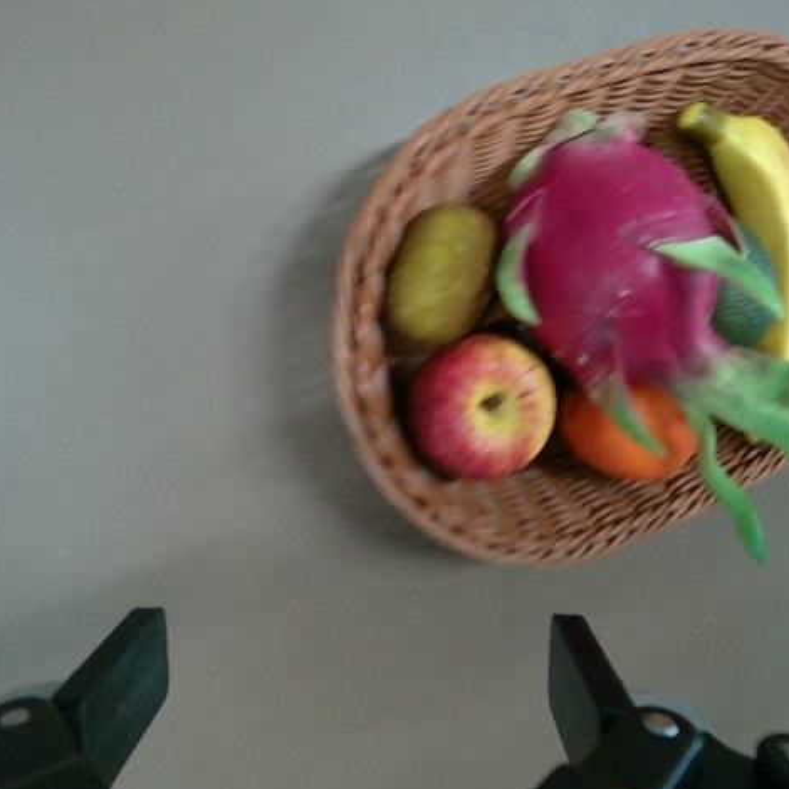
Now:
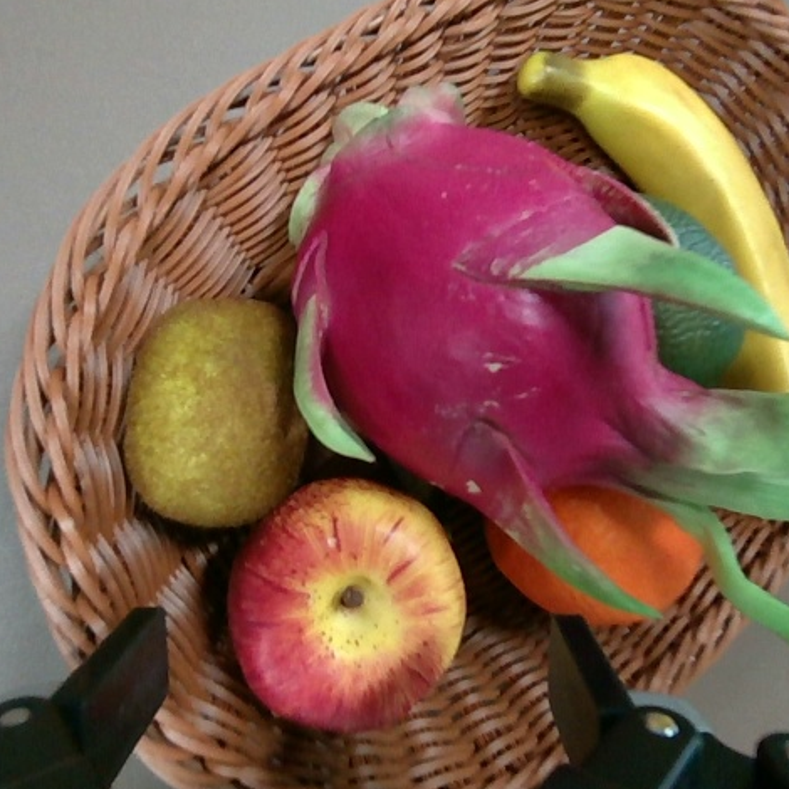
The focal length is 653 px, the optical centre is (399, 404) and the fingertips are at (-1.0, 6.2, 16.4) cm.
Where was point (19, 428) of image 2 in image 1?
[354, 250]
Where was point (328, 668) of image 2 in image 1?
[469, 435]
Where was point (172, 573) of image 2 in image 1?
[381, 362]
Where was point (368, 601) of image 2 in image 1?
[502, 406]
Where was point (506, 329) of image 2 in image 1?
[636, 275]
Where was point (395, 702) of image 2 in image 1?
[499, 467]
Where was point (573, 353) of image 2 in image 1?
[668, 299]
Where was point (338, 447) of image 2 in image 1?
[517, 313]
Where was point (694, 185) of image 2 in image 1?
[771, 222]
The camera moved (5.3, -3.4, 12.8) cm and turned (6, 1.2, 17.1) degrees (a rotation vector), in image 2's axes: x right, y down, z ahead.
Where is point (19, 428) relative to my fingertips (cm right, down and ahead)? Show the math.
Match in image 1: (354, 250)
Lens distortion: small
Without the rotation = (354, 250) rotated by (-6, -1.2, -17.1) degrees = (309, 341)
Disparity in x = 309 - 19 = 290 px
Pixels from centre = 309 - 399 = -90 px
Depth = (focal length · move right - pixels from centre · move ahead) / disparity = (653 · 5.3 - (-90) · 12.8) / 290 = (3460.9 - (-1152)) / 290 = 4612.9 / 290 = 15.9 cm
Right of the camera = (x - centre x) · depth / focal length = (19 - 399) · 15.9 / 653 = -9.3 cm
Down from the camera = (y - centre y) · depth / focal length = (428 - 404) · 15.9 / 653 = 0.6 cm
From the fingertips = (right, down, depth) - fingertips = (-9.3, 0.6, 15.9) - (-1.0, 6.2, 16.4) = (-8.3, -5.6, -0.5) cm
Would closing now pinch that exact spot? no
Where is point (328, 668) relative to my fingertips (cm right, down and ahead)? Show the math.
Match in image 1: (469, 435)
Lens distortion: small
Without the rotation = (469, 435) rotated by (-6, -1.2, -17.1) degrees = (472, 483)
Disparity in y = 483 - 668 = -185 px
Pixels from centre = 483 - 404 = 79 px
Depth = (focal length · move down - pixels from centre · move ahead) / disparity = (653 · (-3.4) - 79 · 12.8) / (-185) = (-2220.2 - 1011.2) / (-185) = -3231.4 / (-185) = 17.5 cm
Right of the camera = (x - centre x) · depth / focal length = (328 - 399) · 17.5 / 653 = -1.9 cm
Down from the camera = (y - centre y) · depth / focal length = (668 - 404) · 17.5 / 653 = 7.1 cm
From the fingertips = (right, down, depth) - fingertips = (-1.9, 7.1, 17.5) - (-1.0, 6.2, 16.4) = (-0.9, 0.9, 1.1) cm
Would closing now pinch that exact spot? maybe
